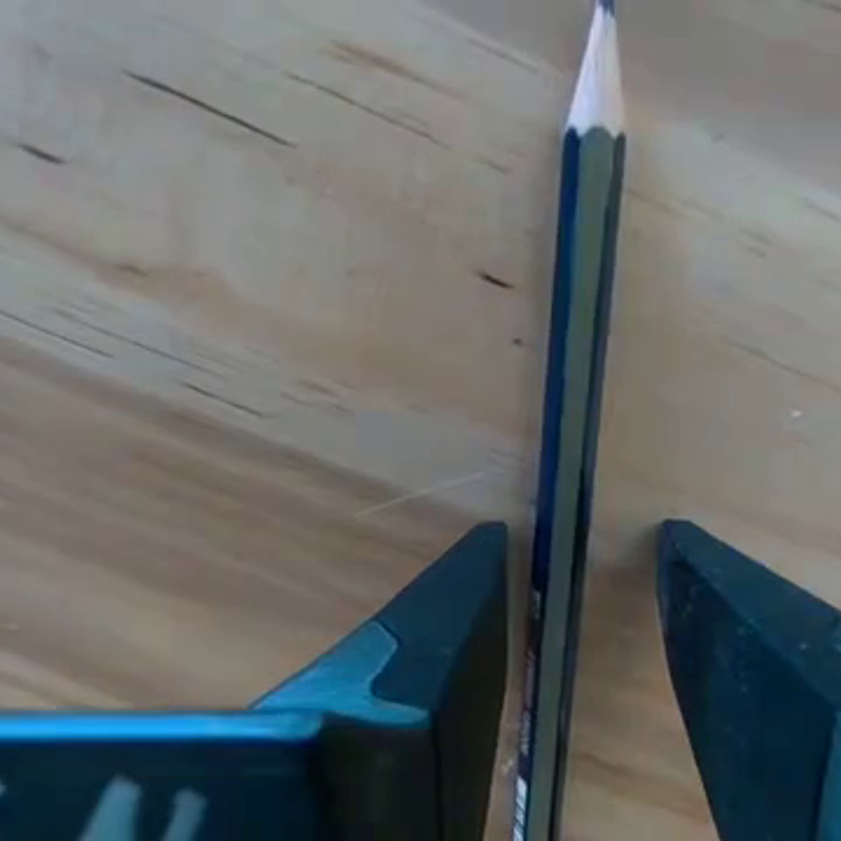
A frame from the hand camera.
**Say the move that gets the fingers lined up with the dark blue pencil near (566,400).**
0.5 cm left, 2.4 cm up

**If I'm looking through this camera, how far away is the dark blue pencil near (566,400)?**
9.8 cm

